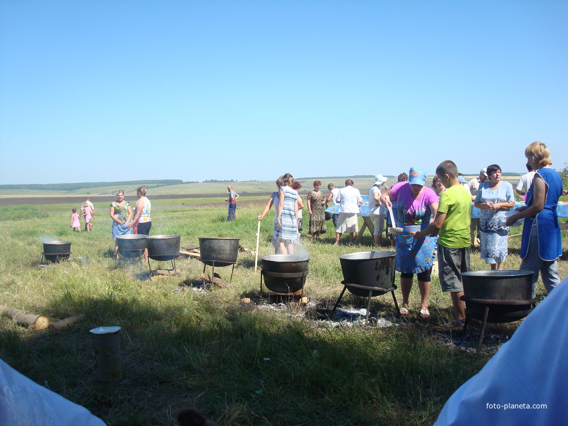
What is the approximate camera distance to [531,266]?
399 cm

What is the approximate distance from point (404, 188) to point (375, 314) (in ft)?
5.43

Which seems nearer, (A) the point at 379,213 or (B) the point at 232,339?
(B) the point at 232,339

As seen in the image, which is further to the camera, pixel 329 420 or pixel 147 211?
pixel 147 211

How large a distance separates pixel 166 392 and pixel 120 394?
0.37 m

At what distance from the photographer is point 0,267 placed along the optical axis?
838 centimetres

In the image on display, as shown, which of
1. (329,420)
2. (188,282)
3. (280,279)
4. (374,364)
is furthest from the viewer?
(188,282)

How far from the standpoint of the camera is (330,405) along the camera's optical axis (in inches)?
116

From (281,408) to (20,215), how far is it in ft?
102

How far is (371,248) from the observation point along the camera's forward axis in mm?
10055

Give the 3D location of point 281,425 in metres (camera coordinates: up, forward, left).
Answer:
(-1.47, 2.77, 0.02)

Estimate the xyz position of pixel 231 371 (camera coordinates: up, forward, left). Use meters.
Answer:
(-1.36, 3.45, 0.45)

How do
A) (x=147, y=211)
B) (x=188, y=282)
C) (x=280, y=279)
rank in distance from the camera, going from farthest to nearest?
(x=147, y=211) → (x=188, y=282) → (x=280, y=279)

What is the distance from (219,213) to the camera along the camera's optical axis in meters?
27.5

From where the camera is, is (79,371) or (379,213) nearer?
(79,371)

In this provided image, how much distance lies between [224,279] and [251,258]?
223 cm

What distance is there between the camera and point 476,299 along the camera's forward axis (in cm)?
367

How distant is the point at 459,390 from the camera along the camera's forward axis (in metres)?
0.83

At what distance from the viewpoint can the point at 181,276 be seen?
24.9ft

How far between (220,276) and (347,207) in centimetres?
451

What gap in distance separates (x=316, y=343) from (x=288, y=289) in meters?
1.64

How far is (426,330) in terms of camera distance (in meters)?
4.38

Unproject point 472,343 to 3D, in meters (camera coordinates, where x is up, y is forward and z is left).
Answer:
(-1.31, 4.04, -1.90)
